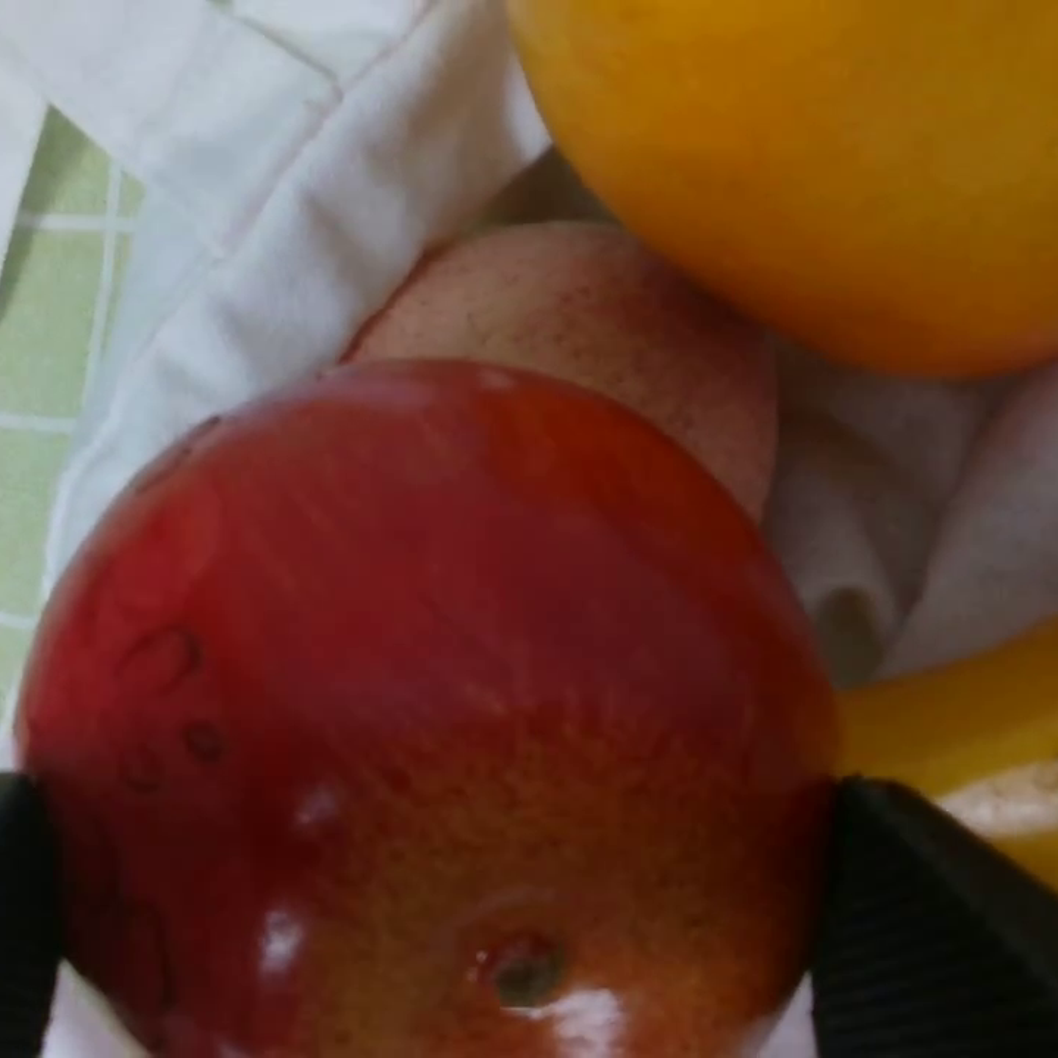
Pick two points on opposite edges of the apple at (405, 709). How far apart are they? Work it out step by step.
Real size ≈ 6.7 cm
Edge pixels: (22, 709), (830, 709)
Size in pixels = 830 - 22 = 808 px
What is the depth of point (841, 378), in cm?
21.0
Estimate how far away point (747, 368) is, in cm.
17.6
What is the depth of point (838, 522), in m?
0.21
